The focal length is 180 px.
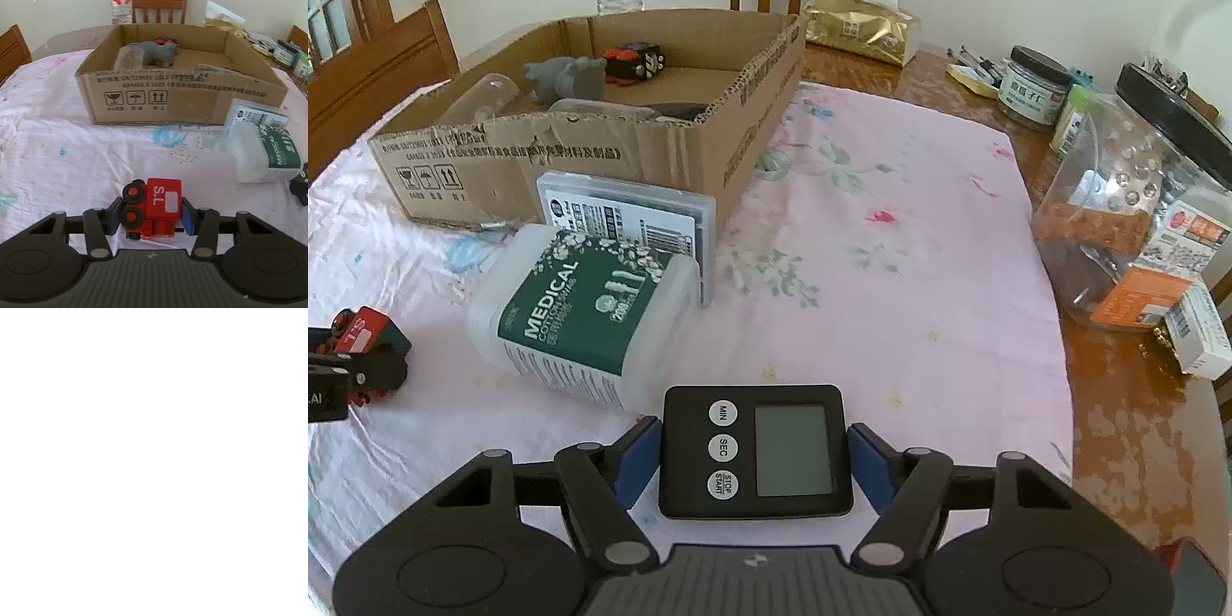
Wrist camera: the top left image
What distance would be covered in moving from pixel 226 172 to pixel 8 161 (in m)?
0.279

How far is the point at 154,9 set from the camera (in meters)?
0.884

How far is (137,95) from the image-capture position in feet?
0.592

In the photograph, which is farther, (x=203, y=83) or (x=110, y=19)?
(x=110, y=19)

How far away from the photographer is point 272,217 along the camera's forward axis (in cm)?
15.0

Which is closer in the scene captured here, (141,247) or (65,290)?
(65,290)

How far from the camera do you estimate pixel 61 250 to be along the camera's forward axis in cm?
5.4

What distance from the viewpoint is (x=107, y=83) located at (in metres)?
0.165

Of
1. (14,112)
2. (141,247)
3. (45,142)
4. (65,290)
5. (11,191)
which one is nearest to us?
(65,290)

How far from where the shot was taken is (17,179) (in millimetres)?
169

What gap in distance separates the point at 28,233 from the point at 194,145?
18.2 centimetres

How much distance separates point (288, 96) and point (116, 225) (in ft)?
1.308

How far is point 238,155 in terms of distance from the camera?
0.169m

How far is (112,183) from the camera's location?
0.173 metres

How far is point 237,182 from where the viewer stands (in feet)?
0.573

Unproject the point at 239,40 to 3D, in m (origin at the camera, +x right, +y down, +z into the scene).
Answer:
(0.171, -0.229, 0.269)

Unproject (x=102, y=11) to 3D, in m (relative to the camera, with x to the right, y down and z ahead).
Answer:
(-0.361, -1.017, 0.906)

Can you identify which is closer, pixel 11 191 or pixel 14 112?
pixel 11 191

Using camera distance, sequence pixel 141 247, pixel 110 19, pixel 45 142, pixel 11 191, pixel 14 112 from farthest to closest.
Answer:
1. pixel 110 19
2. pixel 14 112
3. pixel 45 142
4. pixel 11 191
5. pixel 141 247

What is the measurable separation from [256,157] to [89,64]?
210 mm

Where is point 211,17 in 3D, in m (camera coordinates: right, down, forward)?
(0.182, -0.430, 0.407)

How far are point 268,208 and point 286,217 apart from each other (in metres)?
0.029
